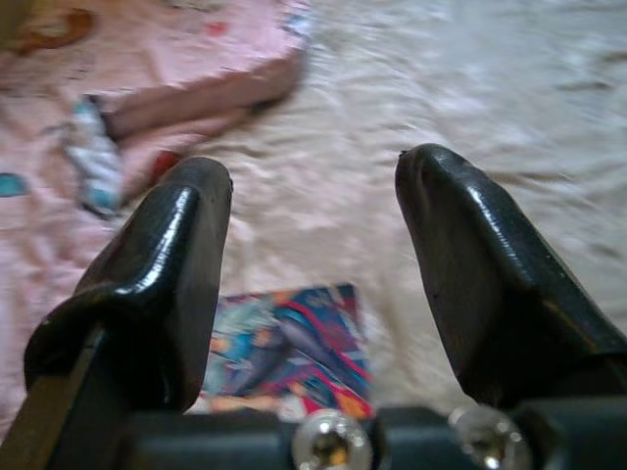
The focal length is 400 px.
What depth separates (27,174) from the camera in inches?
18.37

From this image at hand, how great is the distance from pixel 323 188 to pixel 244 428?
18.67 inches

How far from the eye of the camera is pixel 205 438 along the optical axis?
4.7 cm

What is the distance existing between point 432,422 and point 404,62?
74.8cm

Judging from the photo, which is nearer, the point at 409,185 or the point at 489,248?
the point at 489,248

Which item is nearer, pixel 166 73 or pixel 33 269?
pixel 33 269

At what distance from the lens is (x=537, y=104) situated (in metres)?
0.601

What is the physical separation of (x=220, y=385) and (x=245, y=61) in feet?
1.819

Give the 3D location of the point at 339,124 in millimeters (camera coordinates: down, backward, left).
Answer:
(-165, -599, -46)

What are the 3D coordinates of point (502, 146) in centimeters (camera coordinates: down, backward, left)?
(-12.1, -54.7, -27.2)

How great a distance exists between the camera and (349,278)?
429 millimetres

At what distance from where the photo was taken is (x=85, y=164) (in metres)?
0.473

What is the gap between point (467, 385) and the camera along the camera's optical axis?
0.071 metres

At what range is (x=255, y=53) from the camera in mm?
702

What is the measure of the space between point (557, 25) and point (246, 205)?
72.6 centimetres

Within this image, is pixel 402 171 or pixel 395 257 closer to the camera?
pixel 402 171

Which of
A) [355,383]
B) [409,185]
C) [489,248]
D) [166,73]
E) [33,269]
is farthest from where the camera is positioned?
[166,73]

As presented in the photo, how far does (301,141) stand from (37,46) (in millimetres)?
636

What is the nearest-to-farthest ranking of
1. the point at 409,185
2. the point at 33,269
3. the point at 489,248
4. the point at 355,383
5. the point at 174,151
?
the point at 489,248 < the point at 409,185 < the point at 355,383 < the point at 33,269 < the point at 174,151

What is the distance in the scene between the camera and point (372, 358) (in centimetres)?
37.2

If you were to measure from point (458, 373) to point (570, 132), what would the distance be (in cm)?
61.8

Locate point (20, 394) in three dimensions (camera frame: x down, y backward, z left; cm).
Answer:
(14.0, -33.9, 25.0)

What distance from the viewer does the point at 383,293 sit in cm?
41.5
